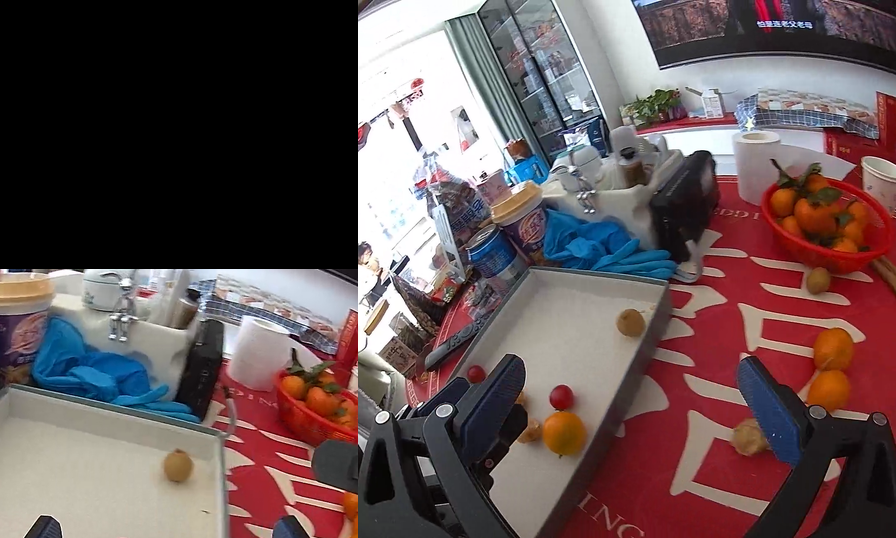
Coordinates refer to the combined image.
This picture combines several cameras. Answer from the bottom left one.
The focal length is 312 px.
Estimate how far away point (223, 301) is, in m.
1.45
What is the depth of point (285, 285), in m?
1.63
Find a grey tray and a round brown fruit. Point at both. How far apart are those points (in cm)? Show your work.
Grey tray: at (222, 496), depth ~ 21.5 cm
Round brown fruit: at (176, 465), depth ~ 25.2 cm
Offset in the image plane ~ 3.6 cm
Depth offset = 25.2 - 21.5 = 3.7 cm
Distance = sqrt(offset in the image plane**2 + depth offset**2) = sqrt(3.6**2 + 3.7**2) = 5.2 cm
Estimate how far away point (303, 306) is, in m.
1.67
